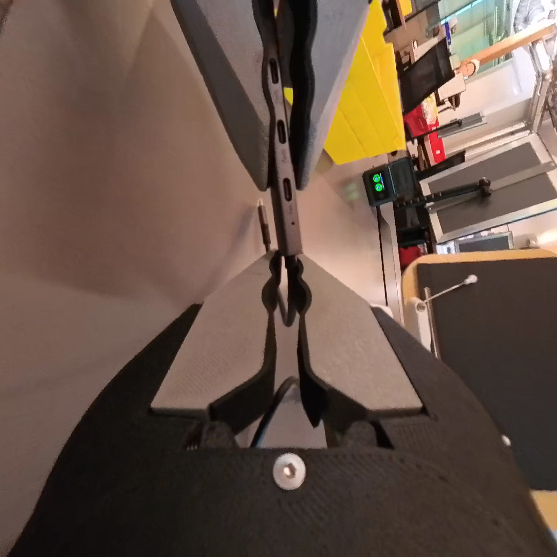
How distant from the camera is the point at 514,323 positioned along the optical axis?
0.36 metres

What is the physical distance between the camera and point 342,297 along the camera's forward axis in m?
0.10

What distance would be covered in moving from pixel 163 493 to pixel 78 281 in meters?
0.12

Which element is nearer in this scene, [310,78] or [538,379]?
[310,78]

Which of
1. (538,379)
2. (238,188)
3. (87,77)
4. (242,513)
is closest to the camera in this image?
(242,513)

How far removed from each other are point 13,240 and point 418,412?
0.16m

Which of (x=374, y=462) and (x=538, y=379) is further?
(x=538, y=379)

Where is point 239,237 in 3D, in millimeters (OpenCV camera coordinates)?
(-32, -34, 234)

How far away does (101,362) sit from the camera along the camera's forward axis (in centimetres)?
13.8

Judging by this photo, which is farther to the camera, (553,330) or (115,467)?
(553,330)

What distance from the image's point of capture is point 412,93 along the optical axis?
88.64 inches

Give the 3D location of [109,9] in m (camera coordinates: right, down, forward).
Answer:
(-0.100, -0.160, 0.171)

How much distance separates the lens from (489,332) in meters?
0.36

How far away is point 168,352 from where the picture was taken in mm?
78

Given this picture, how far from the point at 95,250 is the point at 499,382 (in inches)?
17.83

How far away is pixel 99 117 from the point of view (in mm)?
156

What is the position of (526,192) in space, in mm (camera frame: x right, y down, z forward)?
(653, -227, 712)

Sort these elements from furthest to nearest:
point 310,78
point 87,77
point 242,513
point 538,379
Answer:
point 538,379 > point 87,77 > point 310,78 > point 242,513

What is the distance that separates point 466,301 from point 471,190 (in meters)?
0.56

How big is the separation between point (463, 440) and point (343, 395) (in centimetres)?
2.5

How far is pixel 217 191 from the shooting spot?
0.22m

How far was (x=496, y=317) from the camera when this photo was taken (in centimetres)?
36.5

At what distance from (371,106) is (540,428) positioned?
0.45m
